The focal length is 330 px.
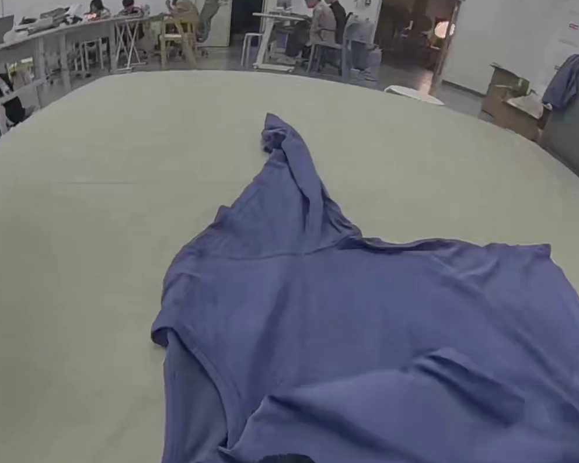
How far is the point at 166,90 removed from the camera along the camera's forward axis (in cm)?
94.9

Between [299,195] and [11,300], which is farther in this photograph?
[299,195]

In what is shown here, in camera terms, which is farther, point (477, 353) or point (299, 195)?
point (299, 195)

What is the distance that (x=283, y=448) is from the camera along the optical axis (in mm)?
189

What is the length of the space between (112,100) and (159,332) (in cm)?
88.3

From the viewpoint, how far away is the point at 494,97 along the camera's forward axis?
427.6 cm

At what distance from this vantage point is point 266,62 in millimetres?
4240

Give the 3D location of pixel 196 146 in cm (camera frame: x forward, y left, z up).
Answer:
(58.4, 16.4, 15.9)

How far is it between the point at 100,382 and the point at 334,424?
0.186 meters

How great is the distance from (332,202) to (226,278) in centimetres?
20.0

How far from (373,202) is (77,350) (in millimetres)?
421

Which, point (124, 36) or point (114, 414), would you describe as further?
point (124, 36)

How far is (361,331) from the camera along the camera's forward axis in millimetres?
284

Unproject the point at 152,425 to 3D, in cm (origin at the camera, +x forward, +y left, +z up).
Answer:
(19.4, 9.9, -13.4)

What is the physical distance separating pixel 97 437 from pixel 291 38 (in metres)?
5.186

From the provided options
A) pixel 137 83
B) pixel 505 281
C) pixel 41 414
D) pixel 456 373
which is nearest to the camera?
pixel 41 414

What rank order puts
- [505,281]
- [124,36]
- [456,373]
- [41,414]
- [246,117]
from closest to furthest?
[41,414]
[456,373]
[505,281]
[246,117]
[124,36]

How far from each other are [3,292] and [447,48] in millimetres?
8057

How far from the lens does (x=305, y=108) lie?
86.8 centimetres

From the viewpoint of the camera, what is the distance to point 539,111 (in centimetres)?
364.7

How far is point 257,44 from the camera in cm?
436.3

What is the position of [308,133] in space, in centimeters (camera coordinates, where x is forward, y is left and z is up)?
(69.5, -4.0, 20.9)

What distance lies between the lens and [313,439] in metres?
0.198
